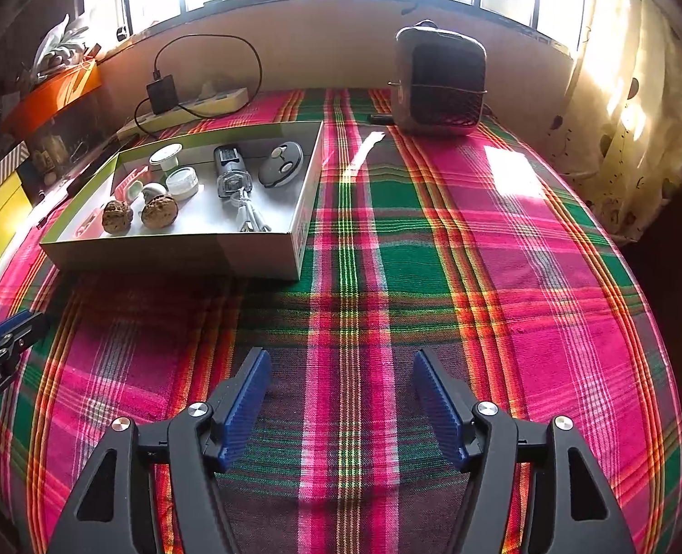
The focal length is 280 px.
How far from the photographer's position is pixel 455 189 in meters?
0.21

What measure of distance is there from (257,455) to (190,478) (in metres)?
0.06

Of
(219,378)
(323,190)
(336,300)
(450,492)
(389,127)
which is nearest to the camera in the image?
(450,492)

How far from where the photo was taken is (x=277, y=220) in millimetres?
182

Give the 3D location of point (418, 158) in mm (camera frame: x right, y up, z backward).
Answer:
(75, 114, -246)

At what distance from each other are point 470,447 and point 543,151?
716 millimetres

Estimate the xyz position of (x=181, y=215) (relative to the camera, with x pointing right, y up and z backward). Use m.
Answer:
(-0.126, 0.049, -0.192)

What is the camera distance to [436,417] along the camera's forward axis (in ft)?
0.27

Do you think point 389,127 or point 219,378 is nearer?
point 219,378

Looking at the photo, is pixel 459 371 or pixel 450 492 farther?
pixel 459 371

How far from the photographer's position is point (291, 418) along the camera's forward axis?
0.349 ft

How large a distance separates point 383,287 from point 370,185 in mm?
102

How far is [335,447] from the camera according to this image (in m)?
0.10

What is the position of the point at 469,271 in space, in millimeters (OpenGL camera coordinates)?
(77, 4, -157)

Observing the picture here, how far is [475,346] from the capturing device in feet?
0.41

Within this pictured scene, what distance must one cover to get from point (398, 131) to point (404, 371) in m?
0.28

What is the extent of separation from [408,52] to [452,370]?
290 millimetres

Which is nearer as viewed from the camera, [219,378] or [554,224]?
[219,378]

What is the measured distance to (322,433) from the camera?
0.10 m

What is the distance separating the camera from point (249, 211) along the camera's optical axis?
16.6 cm

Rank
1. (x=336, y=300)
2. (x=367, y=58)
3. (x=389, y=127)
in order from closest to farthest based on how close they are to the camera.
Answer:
(x=336, y=300), (x=389, y=127), (x=367, y=58)

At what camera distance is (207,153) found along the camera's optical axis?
233 millimetres

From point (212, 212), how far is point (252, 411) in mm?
155
